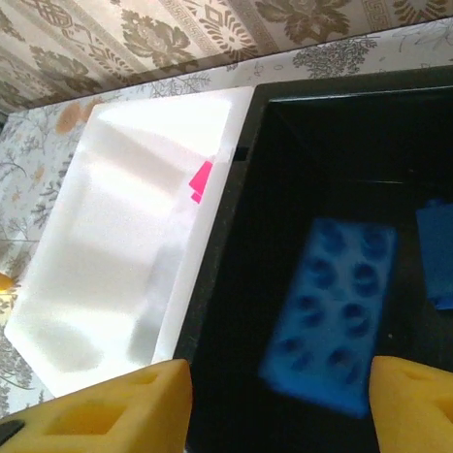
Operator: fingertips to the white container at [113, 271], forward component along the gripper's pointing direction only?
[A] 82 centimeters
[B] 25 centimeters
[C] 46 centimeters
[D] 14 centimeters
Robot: D
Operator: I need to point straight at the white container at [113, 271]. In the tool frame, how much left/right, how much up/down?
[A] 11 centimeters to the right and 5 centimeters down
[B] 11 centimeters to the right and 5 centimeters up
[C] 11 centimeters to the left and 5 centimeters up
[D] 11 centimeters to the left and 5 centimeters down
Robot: D
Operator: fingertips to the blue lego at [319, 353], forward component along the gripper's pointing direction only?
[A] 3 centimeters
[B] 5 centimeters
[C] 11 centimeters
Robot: B
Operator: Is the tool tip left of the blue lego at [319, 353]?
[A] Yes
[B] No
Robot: A
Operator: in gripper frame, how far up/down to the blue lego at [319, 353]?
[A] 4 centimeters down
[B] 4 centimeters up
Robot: A
